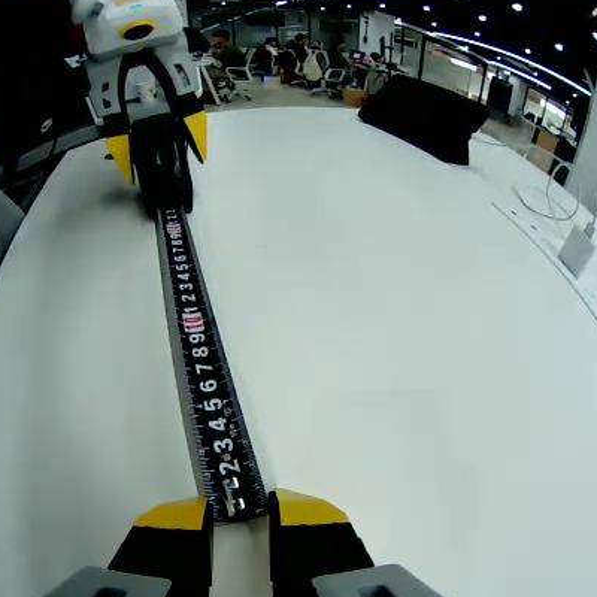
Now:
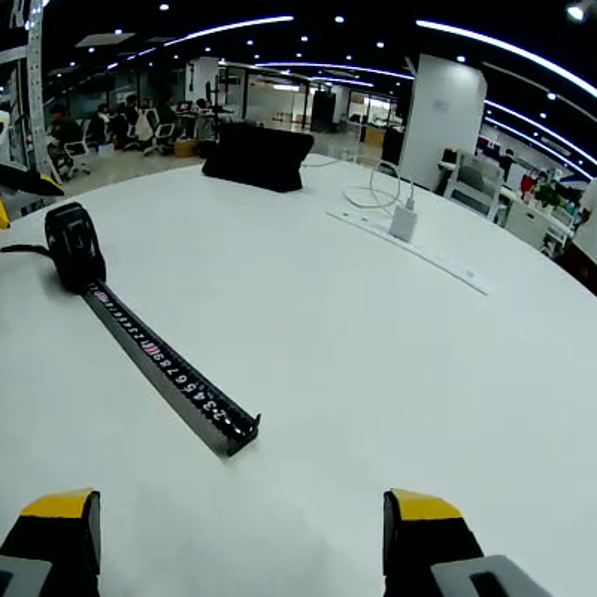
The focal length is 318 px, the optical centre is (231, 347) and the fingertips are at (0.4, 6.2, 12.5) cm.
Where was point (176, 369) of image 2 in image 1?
[207, 354]
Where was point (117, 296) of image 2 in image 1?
[191, 232]
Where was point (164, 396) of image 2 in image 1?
[177, 382]
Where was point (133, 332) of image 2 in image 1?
[185, 289]
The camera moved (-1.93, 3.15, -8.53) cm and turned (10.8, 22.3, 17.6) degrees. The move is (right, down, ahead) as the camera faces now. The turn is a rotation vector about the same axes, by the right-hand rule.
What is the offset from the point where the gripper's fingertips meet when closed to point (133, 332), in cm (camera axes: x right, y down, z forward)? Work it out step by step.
In image 1: (185, 289)
Lens distortion: small
Corrected for the turn = (185, 289) rotated by (-10.8, -22.3, -17.6) degrees = (38, 385)
Shift in x = 38 - 133 = -95 px
Pixels from centre = 38 - 231 = -193 px
Depth = (focal length * move right - pixels from centre * move ahead) / shift = (318 * (-1.93) - (-193) * (-8.53)) / (-95) = (-613.74 - 1646.29) / (-95) = -2260.03 / (-95) = 23.8 cm
Right of the camera ~ -7.6 cm
Down from the camera ~ -1.2 cm
Offset = (right, down, depth) - fingertips = (-7.6, -1.2, 23.8) - (0.4, 6.2, 12.5) = (-8.0, -7.4, 11.3) cm
Between the fingers? no
